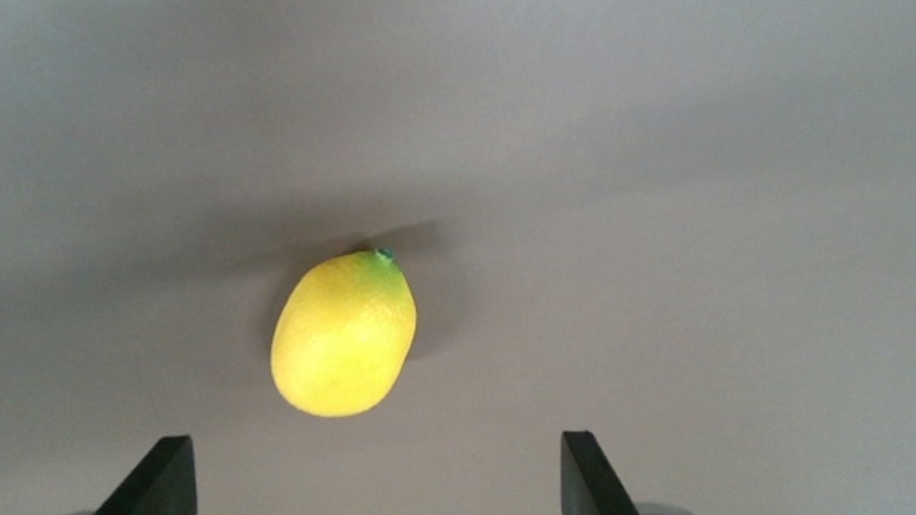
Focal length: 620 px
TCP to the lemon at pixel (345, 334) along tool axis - 10.5 cm.
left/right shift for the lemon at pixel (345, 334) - Left 2.1 cm.
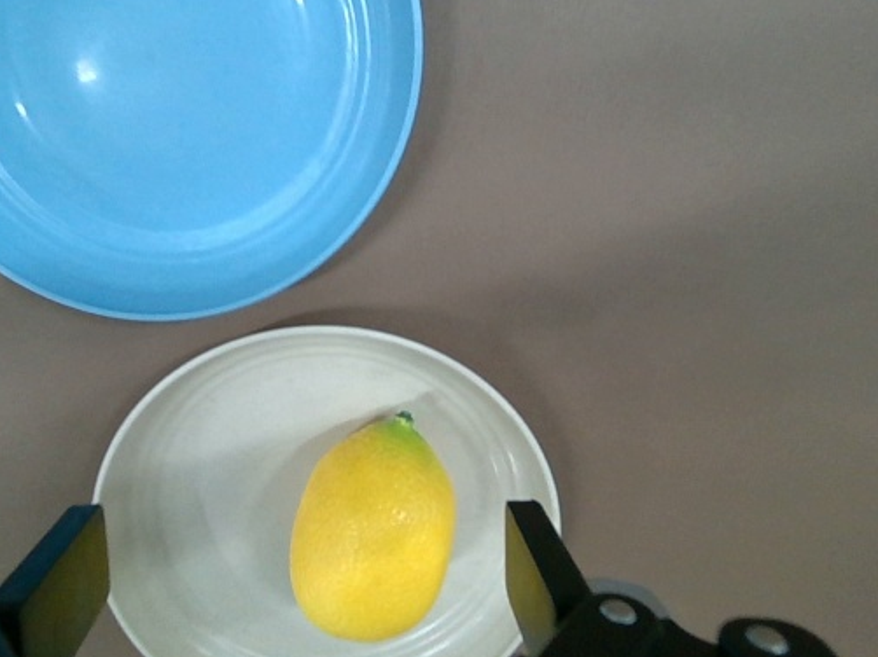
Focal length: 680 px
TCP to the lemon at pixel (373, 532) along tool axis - 7.6 cm.
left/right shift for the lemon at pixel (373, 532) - Right 1.9 cm.
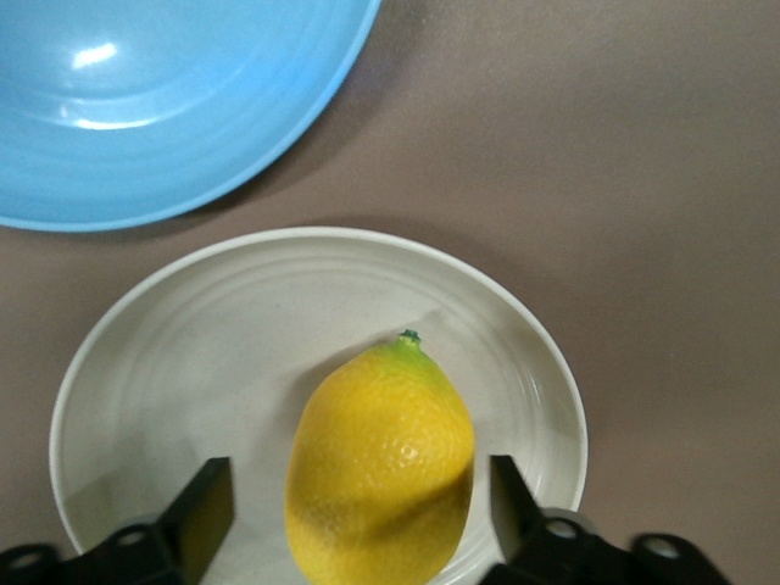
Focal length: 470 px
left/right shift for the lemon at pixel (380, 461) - Right 0.7 cm.
